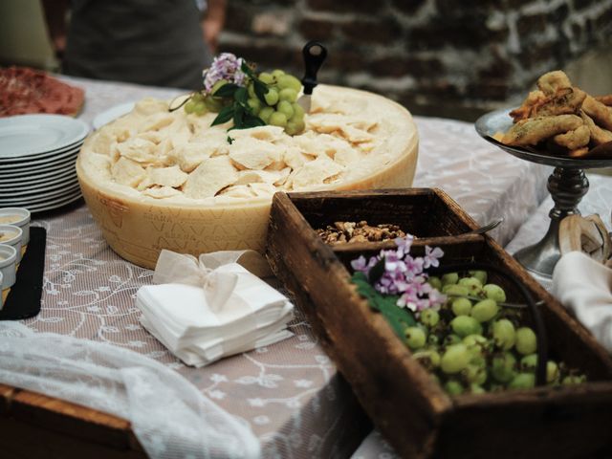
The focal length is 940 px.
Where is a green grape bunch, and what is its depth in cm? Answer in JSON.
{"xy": [479, 339], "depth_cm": 91.8}
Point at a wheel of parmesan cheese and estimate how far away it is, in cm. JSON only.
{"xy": [231, 171], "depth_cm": 118.0}
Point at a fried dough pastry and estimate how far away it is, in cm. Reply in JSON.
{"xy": [540, 129], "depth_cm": 110.9}
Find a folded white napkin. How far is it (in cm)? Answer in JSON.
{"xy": [210, 308], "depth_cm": 101.5}
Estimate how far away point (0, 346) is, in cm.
102.4
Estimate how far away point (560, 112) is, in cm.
113.4
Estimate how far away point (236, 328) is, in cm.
100.6
